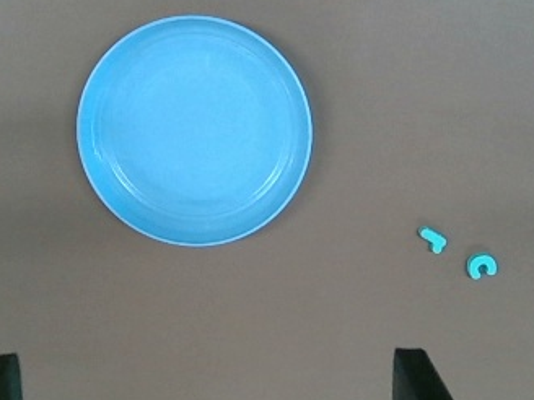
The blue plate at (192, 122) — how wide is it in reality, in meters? roughly 0.197 meters
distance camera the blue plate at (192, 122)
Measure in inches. roughly 21.6 inches
